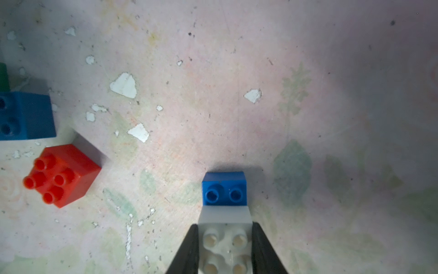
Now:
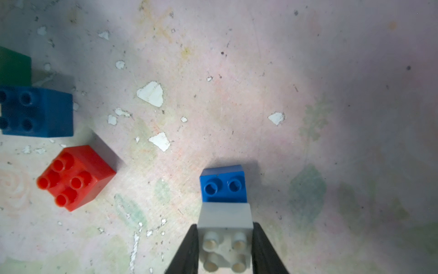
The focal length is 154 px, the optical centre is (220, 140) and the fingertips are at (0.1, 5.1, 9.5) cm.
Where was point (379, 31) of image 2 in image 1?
out of view
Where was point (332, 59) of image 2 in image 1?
[307, 23]
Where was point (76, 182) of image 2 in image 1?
[59, 179]
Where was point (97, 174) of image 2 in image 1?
[81, 170]
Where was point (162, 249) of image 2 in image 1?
[154, 237]
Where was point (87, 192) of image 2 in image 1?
[73, 188]
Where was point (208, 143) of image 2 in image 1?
[186, 129]
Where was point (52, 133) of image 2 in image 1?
[32, 135]
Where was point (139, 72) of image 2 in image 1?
[110, 65]
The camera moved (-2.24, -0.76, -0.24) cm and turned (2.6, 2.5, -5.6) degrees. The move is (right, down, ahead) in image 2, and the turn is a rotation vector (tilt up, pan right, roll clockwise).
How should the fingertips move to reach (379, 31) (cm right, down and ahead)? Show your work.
In image 1: out of view, so can't triangulate
Estimated depth ≈ 11.9 cm
Right of the camera ≈ 12.3 cm
Down from the camera ≈ -7.9 cm
From the fingertips = (right, down, depth) − fingertips = (12.3, -7.9, 11.9) − (0.1, 5.1, 9.5) = (12.2, -13.0, 2.4) cm
Between the fingers? no
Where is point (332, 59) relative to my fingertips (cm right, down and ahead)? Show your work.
In image 1: (307, 23)
Lens distortion: small
Corrected for the turn = (307, 23) rotated by (-2.6, -2.5, 5.6) degrees = (306, 44)
Disparity in x = 306 − 332 = -26 px
Pixels from centre = 306 − 220 = 86 px
Depth = (focal length × move right − pixels from centre × move ahead) ÷ disparity = (154 × (-2.24) − 86 × (-0.24)) ÷ (-26) = (-344.96 − (-20.64)) ÷ (-26) = -324.32 ÷ (-26) = 12.5 cm
Right of the camera ≈ 9.1 cm
Down from the camera ≈ -6.2 cm
From the fingertips = (right, down, depth) − fingertips = (9.1, -6.2, 12.5) − (0.1, 5.1, 9.5) = (9.0, -11.3, 3.0) cm
Between the fingers? no
